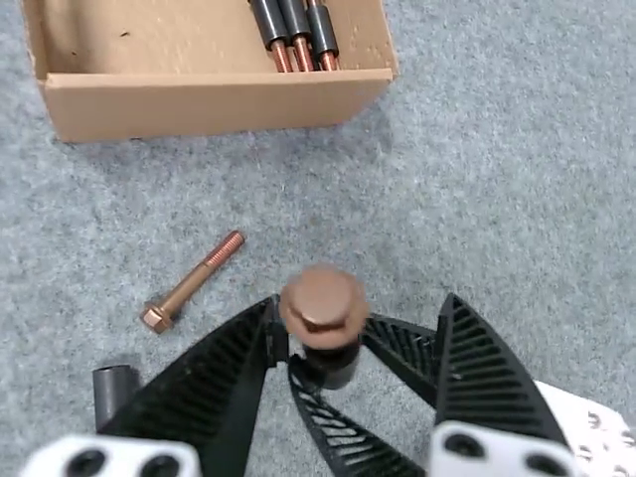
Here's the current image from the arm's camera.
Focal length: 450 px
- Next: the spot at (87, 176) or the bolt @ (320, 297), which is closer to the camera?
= bolt @ (320, 297)
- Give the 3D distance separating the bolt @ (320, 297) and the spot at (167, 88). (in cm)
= 14.6
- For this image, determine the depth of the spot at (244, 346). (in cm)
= 10.9
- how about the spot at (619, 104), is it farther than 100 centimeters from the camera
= No
